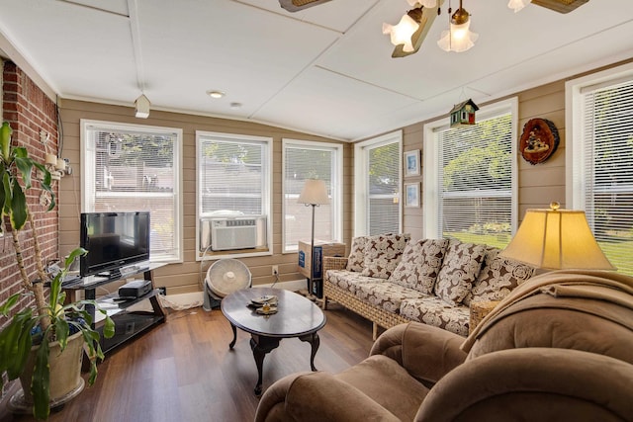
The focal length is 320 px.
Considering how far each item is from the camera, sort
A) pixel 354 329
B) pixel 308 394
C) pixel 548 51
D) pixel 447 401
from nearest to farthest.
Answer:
pixel 447 401 < pixel 308 394 < pixel 548 51 < pixel 354 329

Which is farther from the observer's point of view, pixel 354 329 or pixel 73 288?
pixel 354 329

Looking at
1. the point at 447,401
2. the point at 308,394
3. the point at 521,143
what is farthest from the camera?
the point at 521,143

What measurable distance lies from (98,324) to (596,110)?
15.6 feet

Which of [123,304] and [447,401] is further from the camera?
[123,304]

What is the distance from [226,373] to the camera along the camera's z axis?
2.39 meters

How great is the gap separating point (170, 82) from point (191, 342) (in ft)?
7.98

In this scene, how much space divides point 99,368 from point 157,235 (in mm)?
1659

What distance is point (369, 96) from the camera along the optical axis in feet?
10.4

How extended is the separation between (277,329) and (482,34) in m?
2.30

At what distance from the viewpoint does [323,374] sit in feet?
4.00

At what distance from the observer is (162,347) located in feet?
9.27

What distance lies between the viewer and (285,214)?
4.52m

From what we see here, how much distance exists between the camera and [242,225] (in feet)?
13.8

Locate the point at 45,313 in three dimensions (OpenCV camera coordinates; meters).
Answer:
(-1.68, 0.64, 1.97)

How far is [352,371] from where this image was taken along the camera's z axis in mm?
1557

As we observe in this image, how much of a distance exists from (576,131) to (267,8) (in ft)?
7.96

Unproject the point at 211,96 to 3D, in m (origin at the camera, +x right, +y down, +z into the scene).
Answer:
(-1.11, -1.21, 3.35)

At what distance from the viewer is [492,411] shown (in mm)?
688

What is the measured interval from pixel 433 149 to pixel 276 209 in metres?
2.16

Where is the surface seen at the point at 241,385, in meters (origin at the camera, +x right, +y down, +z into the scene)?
(-0.52, 1.23, 2.23)

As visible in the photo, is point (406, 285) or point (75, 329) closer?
point (75, 329)

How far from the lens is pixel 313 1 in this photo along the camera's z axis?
1.18m
